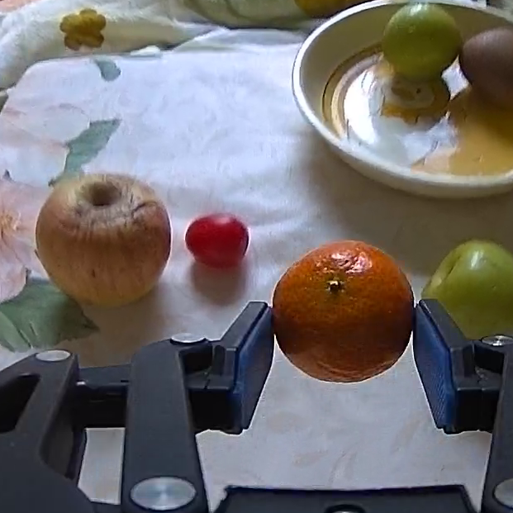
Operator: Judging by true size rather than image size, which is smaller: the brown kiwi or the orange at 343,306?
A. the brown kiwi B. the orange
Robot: B.
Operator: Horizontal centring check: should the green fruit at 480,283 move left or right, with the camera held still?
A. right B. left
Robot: B.
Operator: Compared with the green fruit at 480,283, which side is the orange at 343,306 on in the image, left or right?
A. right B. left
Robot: B.
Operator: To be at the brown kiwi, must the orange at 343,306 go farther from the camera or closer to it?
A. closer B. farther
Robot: B.
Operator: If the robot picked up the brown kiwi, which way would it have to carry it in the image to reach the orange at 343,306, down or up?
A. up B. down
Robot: B.
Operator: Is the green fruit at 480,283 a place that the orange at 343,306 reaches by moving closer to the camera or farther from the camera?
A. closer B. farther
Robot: B.
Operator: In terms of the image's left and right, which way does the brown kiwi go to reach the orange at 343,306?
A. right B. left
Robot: B.
